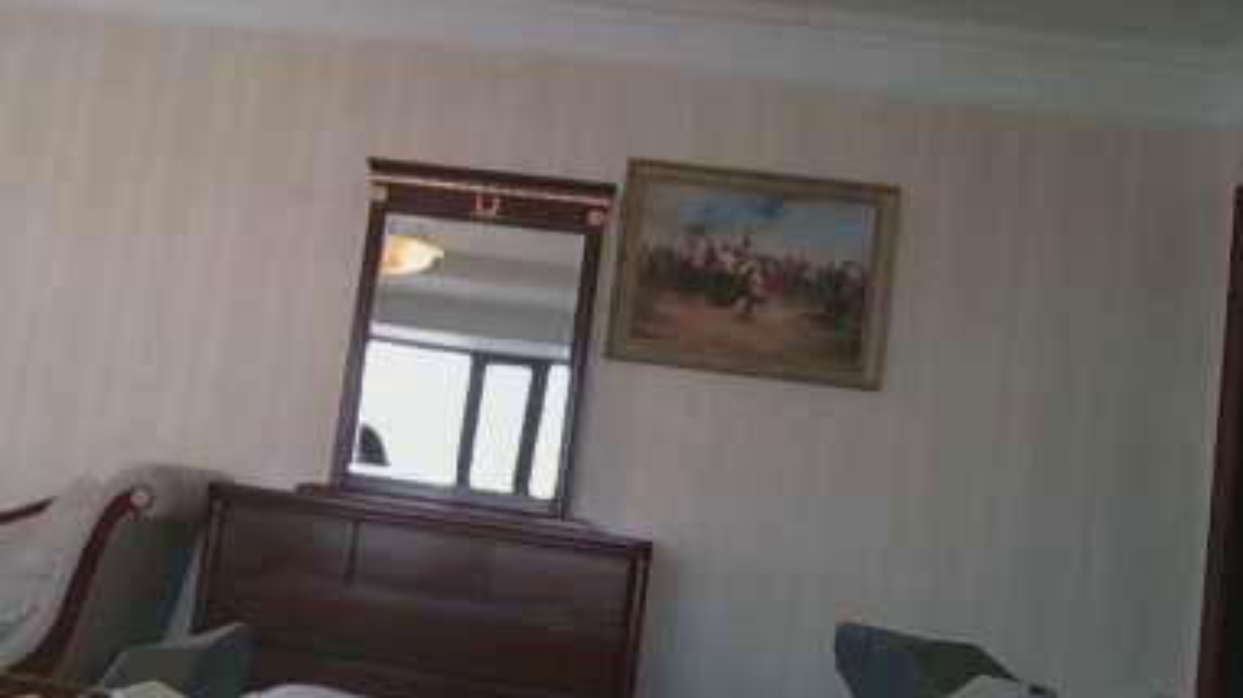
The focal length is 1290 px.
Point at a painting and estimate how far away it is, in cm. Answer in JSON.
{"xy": [748, 272], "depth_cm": 375.0}
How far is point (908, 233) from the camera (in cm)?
373.3
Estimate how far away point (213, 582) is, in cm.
330.5
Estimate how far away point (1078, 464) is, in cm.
361.0
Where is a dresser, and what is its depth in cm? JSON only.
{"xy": [438, 608], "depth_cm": 324.8}
